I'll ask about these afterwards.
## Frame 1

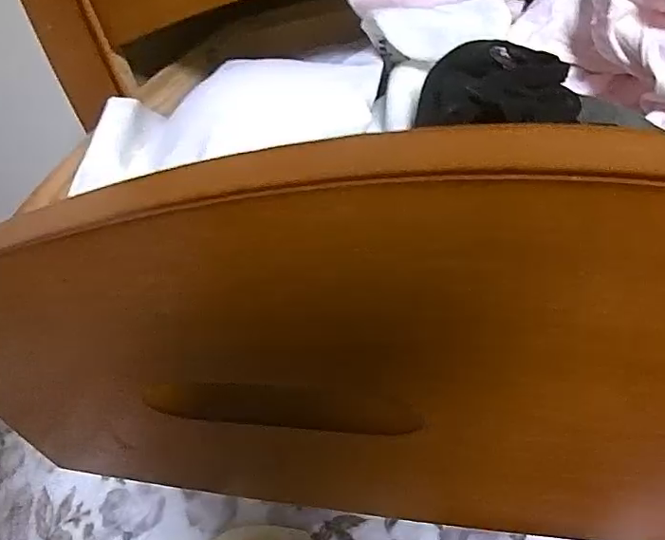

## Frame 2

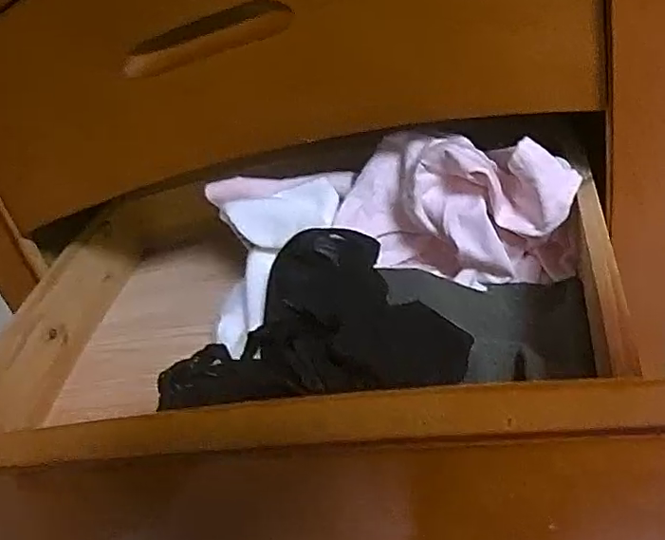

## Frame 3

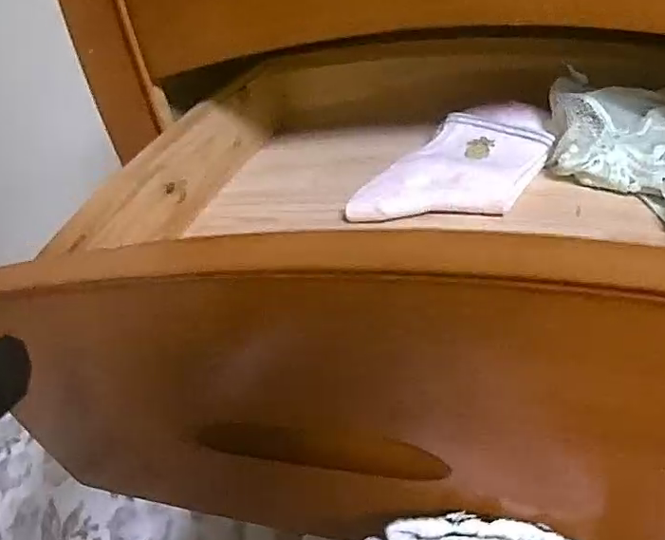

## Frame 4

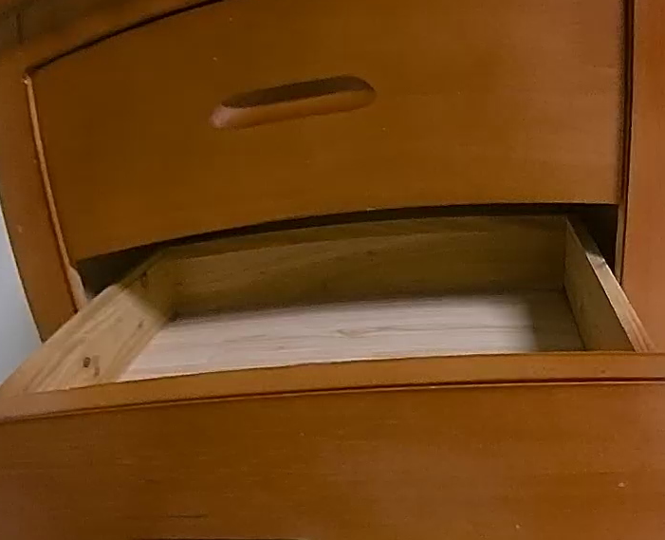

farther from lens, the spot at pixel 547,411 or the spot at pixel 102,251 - the spot at pixel 102,251
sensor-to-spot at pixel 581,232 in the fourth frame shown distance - 39.5 centimetres
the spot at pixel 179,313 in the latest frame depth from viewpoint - 53.8 centimetres
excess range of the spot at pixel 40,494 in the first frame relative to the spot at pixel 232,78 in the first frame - 17.7 centimetres
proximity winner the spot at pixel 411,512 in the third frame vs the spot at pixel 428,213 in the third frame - the spot at pixel 411,512 in the third frame
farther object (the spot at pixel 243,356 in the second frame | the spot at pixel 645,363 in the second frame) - the spot at pixel 645,363 in the second frame
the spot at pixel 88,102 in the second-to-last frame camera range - 91.1 centimetres
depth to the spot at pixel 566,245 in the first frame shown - 9.6 centimetres
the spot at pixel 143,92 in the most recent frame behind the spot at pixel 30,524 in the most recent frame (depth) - 13.2 centimetres
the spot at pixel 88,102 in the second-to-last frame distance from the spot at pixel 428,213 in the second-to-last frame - 80.2 centimetres
